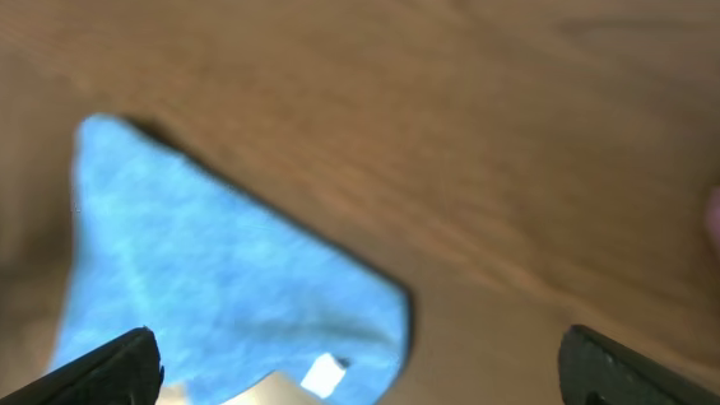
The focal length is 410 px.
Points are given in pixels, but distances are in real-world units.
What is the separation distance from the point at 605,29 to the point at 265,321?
0.391 meters

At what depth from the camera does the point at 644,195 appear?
32.7 centimetres

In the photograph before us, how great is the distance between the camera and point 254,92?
0.400m

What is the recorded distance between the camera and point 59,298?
0.364 metres

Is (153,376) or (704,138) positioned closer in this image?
(153,376)

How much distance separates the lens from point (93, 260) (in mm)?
369

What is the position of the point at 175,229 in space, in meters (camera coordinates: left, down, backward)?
(0.165, 0.024, -0.364)

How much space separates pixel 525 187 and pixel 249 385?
0.273 m

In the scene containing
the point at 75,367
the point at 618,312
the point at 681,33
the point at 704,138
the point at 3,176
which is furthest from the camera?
the point at 3,176

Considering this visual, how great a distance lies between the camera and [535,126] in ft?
1.163

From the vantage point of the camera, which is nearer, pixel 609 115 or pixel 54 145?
pixel 609 115

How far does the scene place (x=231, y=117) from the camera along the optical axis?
15.56 inches

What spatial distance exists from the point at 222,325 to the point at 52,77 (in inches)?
13.30

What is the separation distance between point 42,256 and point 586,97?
512 millimetres

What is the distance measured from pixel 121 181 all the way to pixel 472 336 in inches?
13.04

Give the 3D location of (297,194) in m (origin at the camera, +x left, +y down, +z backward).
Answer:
(0.055, -0.007, -0.364)

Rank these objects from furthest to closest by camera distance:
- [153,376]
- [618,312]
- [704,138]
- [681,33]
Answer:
[681,33], [704,138], [618,312], [153,376]

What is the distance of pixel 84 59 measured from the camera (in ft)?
1.443

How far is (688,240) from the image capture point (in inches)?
12.33

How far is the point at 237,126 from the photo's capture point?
1.284 ft

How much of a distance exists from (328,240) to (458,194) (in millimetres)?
115

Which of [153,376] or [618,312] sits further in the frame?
[618,312]

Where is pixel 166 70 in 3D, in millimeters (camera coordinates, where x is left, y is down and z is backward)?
(199, -136, -421)
